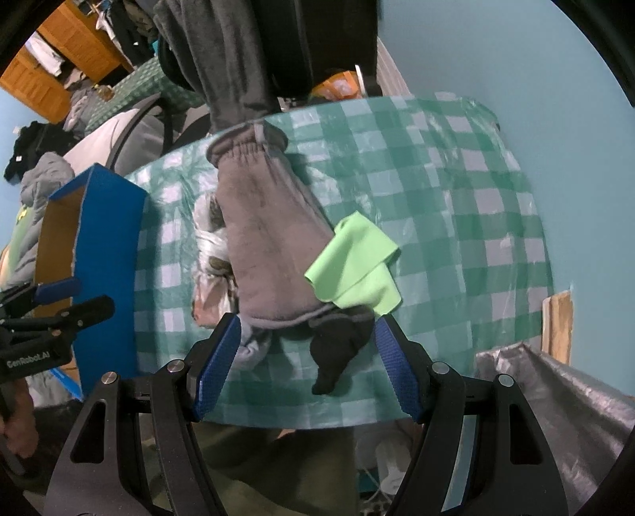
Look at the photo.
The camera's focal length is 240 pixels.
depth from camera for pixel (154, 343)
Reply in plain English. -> The depth of pixel (154, 343) is 11 inches.
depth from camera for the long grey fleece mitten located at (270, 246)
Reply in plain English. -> The depth of the long grey fleece mitten located at (270, 246) is 8 inches.
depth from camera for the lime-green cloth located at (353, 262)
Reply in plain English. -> The depth of the lime-green cloth located at (353, 262) is 9 inches.
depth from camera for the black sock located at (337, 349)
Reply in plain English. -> The depth of the black sock located at (337, 349) is 8 inches.
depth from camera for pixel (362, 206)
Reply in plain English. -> The depth of pixel (362, 206) is 10 inches.
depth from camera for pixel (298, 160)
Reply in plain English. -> The depth of pixel (298, 160) is 11 inches.
